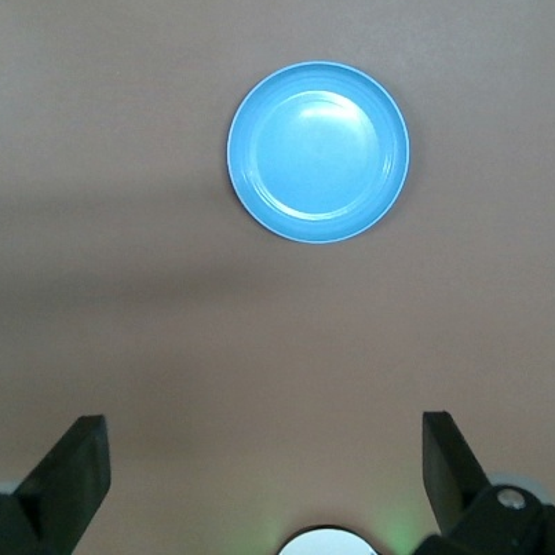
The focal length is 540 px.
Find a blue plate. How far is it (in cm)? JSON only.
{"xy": [318, 152], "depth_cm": 59.6}
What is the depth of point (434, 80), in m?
0.58
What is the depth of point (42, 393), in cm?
66.6
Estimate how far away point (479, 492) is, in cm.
11.1
